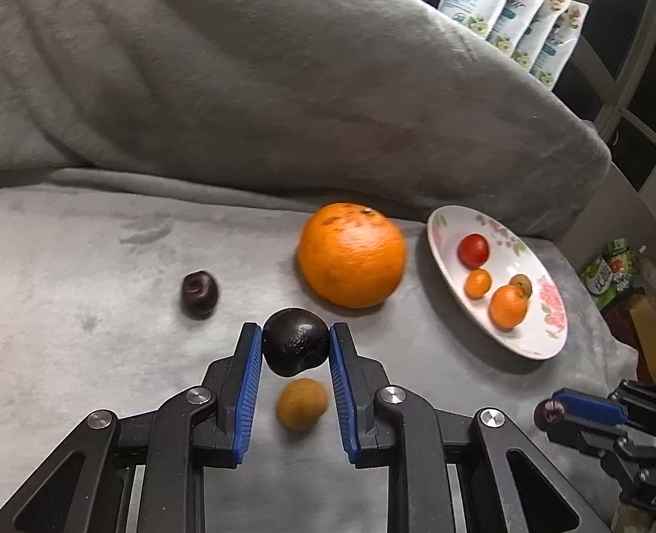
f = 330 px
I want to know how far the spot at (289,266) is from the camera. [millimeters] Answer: 228 mm
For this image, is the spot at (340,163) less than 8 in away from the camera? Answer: No
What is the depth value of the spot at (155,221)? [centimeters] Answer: 20.5 cm
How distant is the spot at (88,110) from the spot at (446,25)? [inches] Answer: 10.5 in
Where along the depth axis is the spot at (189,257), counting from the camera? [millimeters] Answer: 198 mm
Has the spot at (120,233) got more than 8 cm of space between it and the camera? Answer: Yes
